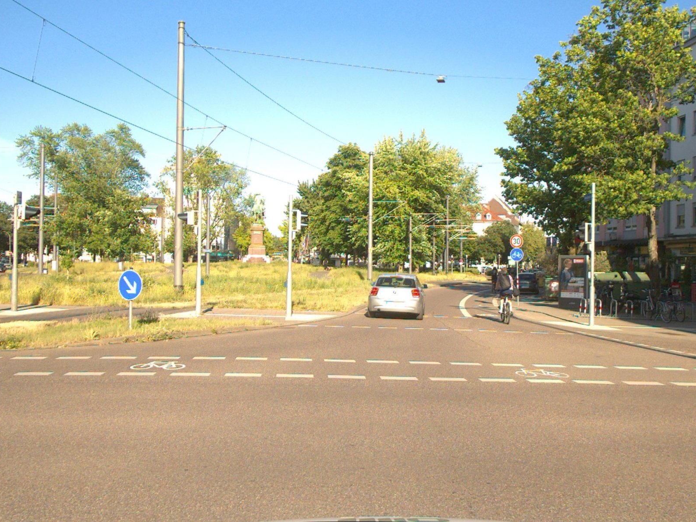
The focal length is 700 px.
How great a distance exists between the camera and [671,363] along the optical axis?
1236cm

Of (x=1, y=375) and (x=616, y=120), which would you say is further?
(x=616, y=120)

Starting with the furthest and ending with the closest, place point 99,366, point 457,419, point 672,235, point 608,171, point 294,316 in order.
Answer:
point 672,235 > point 608,171 > point 294,316 > point 99,366 > point 457,419

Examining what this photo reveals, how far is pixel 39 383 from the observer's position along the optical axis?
28.7 feet

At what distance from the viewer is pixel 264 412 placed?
7075mm

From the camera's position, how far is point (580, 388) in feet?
29.7

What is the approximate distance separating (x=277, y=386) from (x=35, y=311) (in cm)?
1510

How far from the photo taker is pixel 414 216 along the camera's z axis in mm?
79078

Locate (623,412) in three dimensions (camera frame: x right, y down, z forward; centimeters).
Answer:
(299, 157, 761)

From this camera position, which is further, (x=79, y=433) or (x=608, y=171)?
(x=608, y=171)

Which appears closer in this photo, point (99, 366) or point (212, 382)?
point (212, 382)

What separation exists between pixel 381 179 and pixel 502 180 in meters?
36.2

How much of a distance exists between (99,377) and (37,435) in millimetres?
3088

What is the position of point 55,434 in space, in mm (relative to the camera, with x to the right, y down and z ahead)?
(-2534, 1432, 6134)

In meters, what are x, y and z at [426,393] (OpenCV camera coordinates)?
(0.95, 1.52, 8.47)

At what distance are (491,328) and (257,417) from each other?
13836mm

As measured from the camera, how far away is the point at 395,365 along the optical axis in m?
11.0

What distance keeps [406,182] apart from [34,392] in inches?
2871

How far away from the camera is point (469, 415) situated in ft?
23.7

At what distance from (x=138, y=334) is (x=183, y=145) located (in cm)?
1755

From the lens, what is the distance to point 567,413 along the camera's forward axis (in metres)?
7.44

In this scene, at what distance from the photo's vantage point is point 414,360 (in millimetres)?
11569

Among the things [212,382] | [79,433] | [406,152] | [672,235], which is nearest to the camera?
[79,433]
